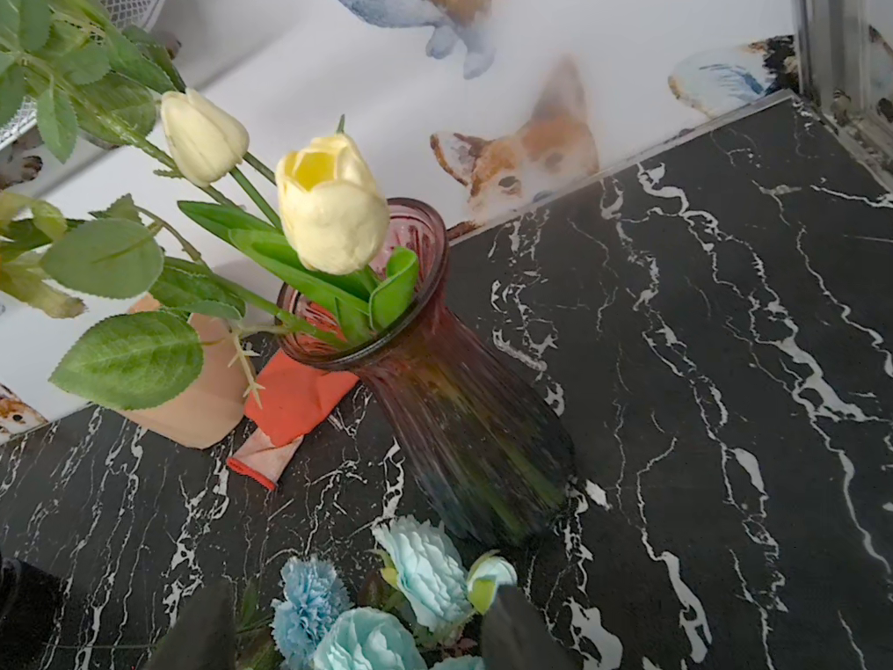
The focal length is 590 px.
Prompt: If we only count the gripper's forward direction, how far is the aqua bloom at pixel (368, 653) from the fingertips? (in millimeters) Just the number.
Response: 143

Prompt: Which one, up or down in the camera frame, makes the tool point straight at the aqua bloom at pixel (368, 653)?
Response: down

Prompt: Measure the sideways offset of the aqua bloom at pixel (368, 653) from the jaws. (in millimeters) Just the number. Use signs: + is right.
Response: 4

